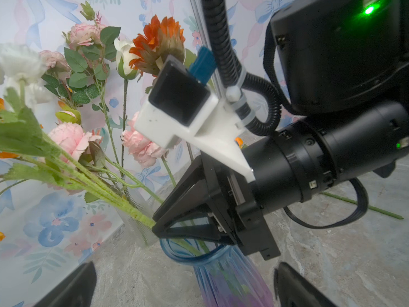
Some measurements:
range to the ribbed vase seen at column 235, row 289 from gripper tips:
0.186 m
